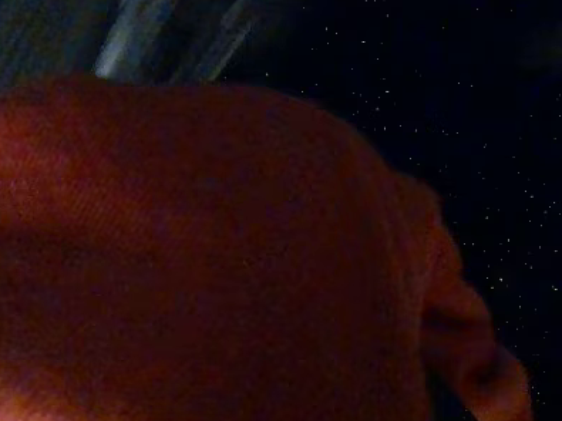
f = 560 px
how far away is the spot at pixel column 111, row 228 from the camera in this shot 80 millimeters
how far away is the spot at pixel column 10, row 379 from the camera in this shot 66 millimeters
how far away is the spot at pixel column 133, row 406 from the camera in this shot 68 millimeters
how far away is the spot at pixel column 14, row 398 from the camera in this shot 66 millimeters
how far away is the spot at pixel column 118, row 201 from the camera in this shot 81 millimeters
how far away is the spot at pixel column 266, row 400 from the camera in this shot 72 millimeters
